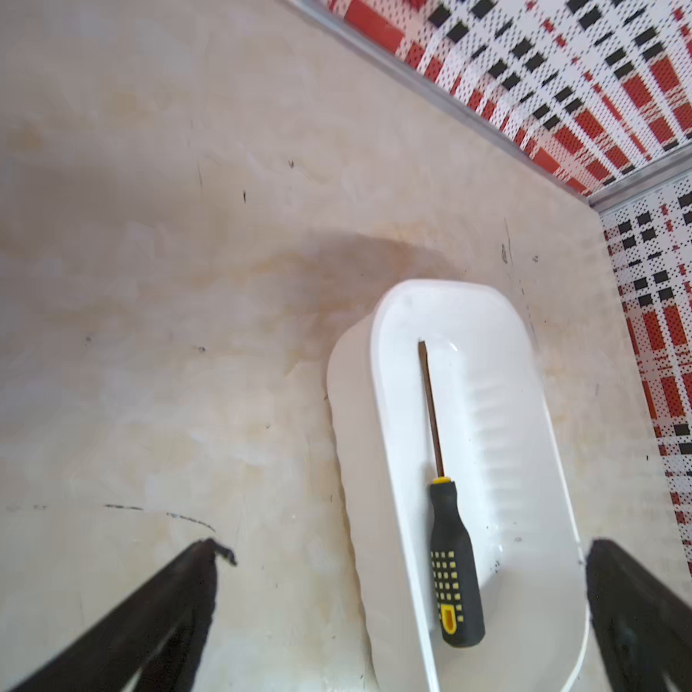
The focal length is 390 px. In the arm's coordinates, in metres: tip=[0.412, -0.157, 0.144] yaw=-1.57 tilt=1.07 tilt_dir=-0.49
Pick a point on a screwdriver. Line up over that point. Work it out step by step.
Screwdriver: pixel (449, 546)
Where the gripper would land: (215, 543)
Error right in the image ~ 0.138 m
Error up in the image ~ -0.003 m
Image right, in the arm's axes = (cos(yaw), sin(yaw)) = (cos(-1.57), sin(-1.57)) = (0.001, -1.000)
Image up, in the arm's axes = (-sin(yaw), cos(yaw)) = (1.000, 0.001)
Move = error right * image right + error up * image up = 0.138 * (0.001, -1.000) + (-0.003) * (1.000, 0.001) = (-0.003, -0.138) m
Goal = tip + move = (0.412, -0.157) + (-0.003, -0.138) = (0.409, -0.295) m
Length of the move = sqrt((-0.003)**2 + (-0.138)**2) = 0.138 m
Lined up before moving (within 0.02 m)? 0.138 >= 0.02, so no
